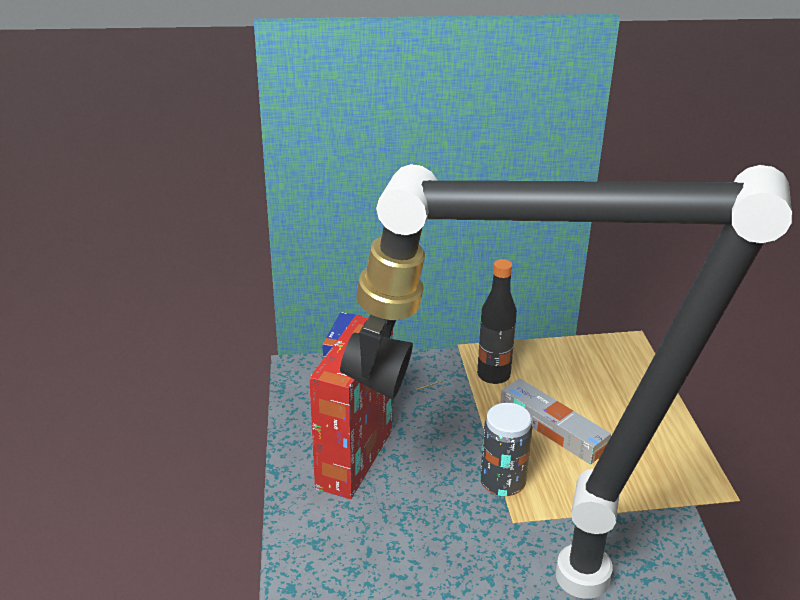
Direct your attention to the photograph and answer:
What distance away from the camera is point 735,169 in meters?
4.363

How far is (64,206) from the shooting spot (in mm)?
4016

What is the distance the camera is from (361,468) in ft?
4.998

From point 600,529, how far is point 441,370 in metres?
0.550

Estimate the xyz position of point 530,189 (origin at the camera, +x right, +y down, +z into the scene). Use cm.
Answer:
(14.1, -11.9, 106.5)

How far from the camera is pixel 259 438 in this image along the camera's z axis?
9.485ft

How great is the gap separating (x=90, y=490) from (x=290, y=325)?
3.056ft

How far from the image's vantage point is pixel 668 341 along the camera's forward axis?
112.5cm

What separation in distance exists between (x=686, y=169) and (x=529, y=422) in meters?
3.183

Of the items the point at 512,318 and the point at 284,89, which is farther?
the point at 284,89

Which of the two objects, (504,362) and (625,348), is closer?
(504,362)

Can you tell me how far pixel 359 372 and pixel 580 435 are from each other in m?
0.486

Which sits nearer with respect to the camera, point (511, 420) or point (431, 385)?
point (511, 420)

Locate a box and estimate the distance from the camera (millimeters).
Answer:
(558, 421), 1604 millimeters

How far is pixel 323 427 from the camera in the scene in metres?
1.447

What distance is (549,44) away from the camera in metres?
1.860

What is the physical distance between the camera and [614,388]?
1737 millimetres

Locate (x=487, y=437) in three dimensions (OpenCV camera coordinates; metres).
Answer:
(0.130, 0.205, 1.470)
